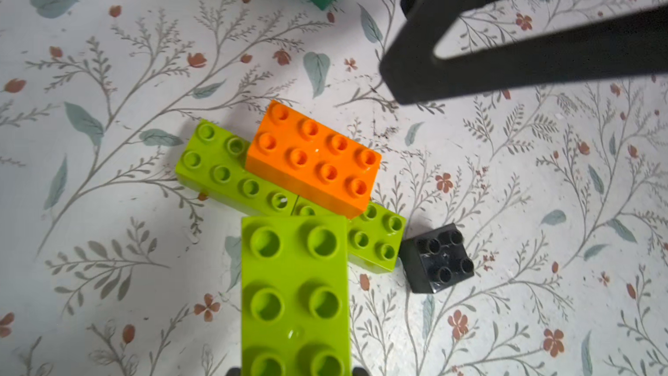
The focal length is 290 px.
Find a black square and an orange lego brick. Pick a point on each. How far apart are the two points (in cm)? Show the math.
Black square: pixel (437, 263), depth: about 16.8 cm
Orange lego brick: pixel (300, 154), depth: about 14.7 cm
Offset across the image: about 9.6 cm
Depth offset = 16.8 - 14.7 = 2.1 cm
Total distance = sqrt(offset across the image^2 + depth offset^2) = sqrt(9.6^2 + 2.1^2) = 9.8 cm
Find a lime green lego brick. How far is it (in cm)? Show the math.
Position in the image: (294, 267)
Opposite edges: (241, 339), (348, 337)
Span in pixels = sqrt((348 - 241)^2 + (339 - 337)^2) = 107 px
Physical span: about 3.1 cm
Distance from the camera = focal length * physical span / span in pixels = 290 * 3.1 / 107 = 8.4 cm
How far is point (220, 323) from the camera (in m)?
0.152
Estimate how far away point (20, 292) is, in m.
0.137
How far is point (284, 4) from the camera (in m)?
0.200
